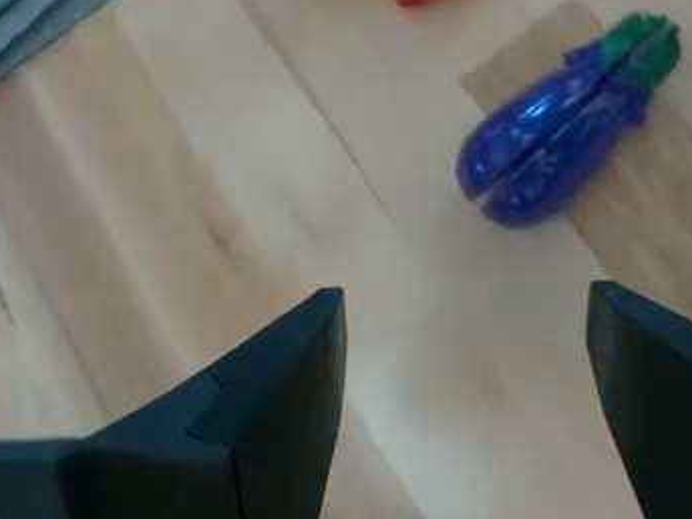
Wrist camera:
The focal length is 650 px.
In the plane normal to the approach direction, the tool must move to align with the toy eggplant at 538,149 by 2.6 cm right and 0.8 cm up.
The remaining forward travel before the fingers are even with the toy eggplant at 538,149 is 7.2 cm.
